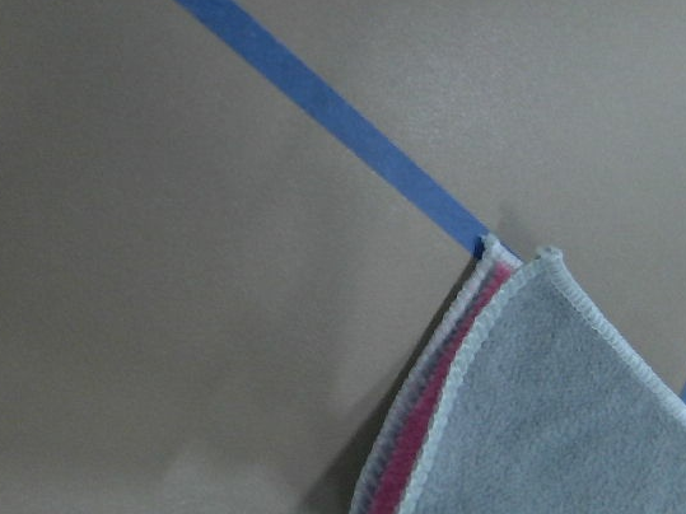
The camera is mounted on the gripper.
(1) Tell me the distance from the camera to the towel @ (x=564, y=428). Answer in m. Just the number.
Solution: 0.206
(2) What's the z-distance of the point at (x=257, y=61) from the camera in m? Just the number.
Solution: 0.158
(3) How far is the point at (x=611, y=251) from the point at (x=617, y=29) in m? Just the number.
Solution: 0.081
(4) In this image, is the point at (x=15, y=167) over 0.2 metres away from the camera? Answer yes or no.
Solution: No
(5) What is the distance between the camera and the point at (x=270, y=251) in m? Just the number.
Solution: 0.164
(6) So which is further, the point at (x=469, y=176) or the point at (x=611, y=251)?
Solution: point at (x=611, y=251)
